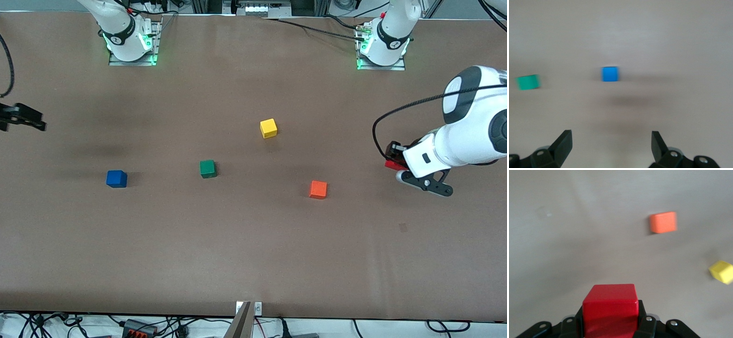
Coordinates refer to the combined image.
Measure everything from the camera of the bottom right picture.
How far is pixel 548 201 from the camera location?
0.338 metres

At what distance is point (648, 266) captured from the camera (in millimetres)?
431

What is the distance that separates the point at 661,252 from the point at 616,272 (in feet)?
0.503

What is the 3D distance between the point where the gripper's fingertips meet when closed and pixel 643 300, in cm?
32.8

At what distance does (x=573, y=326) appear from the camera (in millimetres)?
105

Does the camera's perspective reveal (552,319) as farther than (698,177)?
Yes

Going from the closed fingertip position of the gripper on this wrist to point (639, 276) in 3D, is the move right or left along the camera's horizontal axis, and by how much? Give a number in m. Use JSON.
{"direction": "right", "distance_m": 0.065}

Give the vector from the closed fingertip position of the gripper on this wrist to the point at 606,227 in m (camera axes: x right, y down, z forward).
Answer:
(-0.034, -0.141, 0.213)

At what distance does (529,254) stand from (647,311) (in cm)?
41.6

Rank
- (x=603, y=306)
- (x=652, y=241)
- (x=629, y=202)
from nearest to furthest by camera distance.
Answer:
1. (x=603, y=306)
2. (x=629, y=202)
3. (x=652, y=241)

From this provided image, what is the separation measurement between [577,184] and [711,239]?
17.10 inches

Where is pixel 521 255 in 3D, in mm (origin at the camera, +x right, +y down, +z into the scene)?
(-273, 0, 365)

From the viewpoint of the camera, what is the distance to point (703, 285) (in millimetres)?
486

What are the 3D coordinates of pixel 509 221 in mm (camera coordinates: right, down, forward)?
(-282, -85, 338)

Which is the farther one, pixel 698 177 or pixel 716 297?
pixel 716 297

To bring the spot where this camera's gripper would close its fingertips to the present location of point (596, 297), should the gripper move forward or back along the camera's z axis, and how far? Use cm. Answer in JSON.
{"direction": "back", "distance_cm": 3.5}

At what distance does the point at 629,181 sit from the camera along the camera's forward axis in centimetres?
35.2

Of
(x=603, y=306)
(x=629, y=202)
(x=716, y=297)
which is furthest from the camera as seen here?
(x=716, y=297)

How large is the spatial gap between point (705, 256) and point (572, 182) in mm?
459

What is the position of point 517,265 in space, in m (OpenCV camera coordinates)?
(-0.289, 0.027, 0.370)

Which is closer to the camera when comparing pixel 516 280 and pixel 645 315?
pixel 645 315

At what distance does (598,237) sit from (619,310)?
28.7 centimetres

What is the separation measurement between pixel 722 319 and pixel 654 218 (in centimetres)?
52.3

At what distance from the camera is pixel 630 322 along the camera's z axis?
0.121 m

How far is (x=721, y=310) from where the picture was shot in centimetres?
53.6

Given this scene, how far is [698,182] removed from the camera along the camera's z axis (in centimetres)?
37.9

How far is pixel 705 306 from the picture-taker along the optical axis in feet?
1.696
